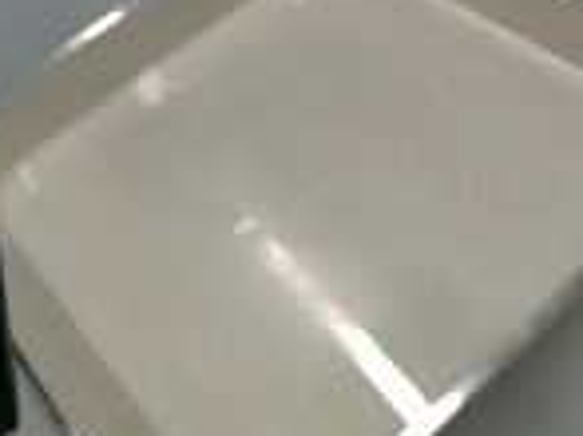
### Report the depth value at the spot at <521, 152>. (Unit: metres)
about 0.196 m

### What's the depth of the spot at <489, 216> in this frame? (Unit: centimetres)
about 18.8 cm

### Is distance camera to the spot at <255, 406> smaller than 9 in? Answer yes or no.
yes

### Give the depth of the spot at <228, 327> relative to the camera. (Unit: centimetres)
about 18.9 cm

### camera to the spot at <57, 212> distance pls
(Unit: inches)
about 8.9 in

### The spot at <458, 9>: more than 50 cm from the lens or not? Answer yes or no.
no

